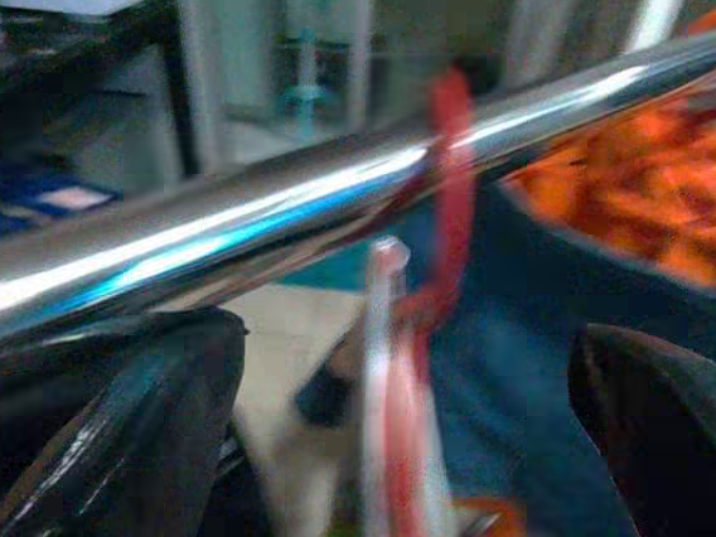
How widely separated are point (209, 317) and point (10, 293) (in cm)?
3.1

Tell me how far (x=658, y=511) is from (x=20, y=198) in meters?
1.042

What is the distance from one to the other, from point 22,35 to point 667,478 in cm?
108.7

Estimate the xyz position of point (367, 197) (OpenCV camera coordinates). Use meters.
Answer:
(0.002, -0.015, 0.108)

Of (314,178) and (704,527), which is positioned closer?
(704,527)

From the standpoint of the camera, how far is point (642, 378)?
76 mm

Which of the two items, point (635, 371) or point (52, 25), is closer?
point (635, 371)

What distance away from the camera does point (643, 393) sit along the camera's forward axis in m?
0.076

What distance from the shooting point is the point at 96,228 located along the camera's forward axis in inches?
3.56

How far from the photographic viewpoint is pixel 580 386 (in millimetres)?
95

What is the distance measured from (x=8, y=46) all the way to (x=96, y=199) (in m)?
0.270

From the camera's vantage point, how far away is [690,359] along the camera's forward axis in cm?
7.4

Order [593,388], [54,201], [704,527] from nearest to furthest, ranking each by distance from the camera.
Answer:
[704,527] < [593,388] < [54,201]

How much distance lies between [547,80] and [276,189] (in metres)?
0.094

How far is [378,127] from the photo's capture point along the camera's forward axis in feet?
0.386

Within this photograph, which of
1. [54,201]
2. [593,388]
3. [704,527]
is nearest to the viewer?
[704,527]

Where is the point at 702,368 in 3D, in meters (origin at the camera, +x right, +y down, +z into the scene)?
(0.050, 0.015, 0.072)

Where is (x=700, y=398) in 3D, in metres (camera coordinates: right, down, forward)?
(0.046, 0.017, 0.067)

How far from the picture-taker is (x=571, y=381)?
0.099 m

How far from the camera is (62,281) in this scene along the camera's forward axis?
0.271 feet

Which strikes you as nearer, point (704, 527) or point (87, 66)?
point (704, 527)

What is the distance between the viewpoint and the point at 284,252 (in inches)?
4.08
